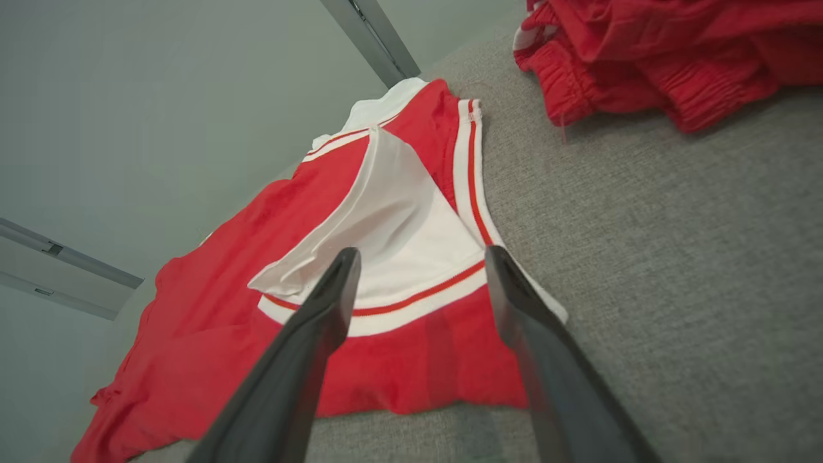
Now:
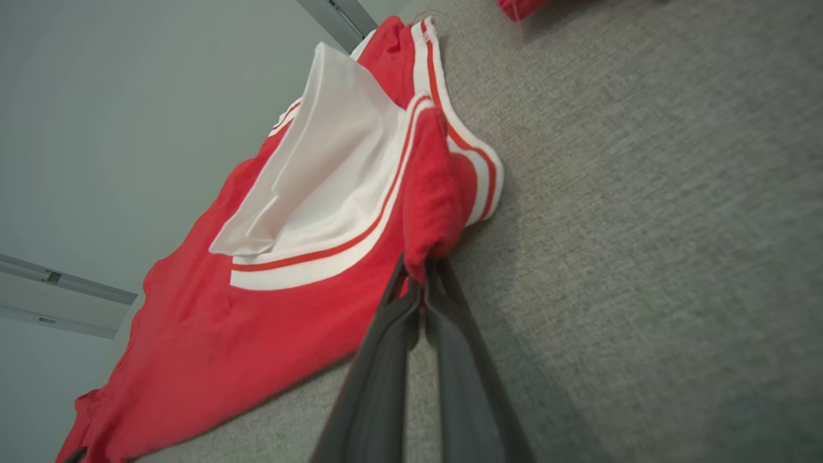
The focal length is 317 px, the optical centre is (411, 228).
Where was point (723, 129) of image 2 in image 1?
[724, 275]
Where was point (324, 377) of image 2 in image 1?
[352, 419]
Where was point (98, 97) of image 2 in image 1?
[133, 87]
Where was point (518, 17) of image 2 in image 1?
[562, 124]
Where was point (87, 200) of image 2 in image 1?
[105, 182]
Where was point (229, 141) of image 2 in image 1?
[252, 143]
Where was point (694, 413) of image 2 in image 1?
out of view
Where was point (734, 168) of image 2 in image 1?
[728, 312]
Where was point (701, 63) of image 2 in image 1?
[714, 210]
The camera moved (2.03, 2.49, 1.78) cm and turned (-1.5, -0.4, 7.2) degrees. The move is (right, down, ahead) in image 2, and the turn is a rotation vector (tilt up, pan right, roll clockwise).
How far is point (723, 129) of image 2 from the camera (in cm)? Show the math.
In image 1: (724, 275)
Lens distortion: too large to triangulate
Depth by eye ≈ 7.7 cm
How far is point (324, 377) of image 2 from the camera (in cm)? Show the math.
In image 1: (352, 419)
Lens distortion: small
Without the rotation = (352, 419) rotated by (1.5, 0.4, -7.2) degrees = (379, 413)
Disparity in x = 379 - 324 = 55 px
Pixels from centre = 379 - 411 = -32 px
Depth = (focal length * move right - pixels from centre * move ahead) / disparity = (317 * 2.03 - (-32) * 1.78) / 55 = (643.51 - (-56.96)) / 55 = 700.47 / 55 = 12.7 cm
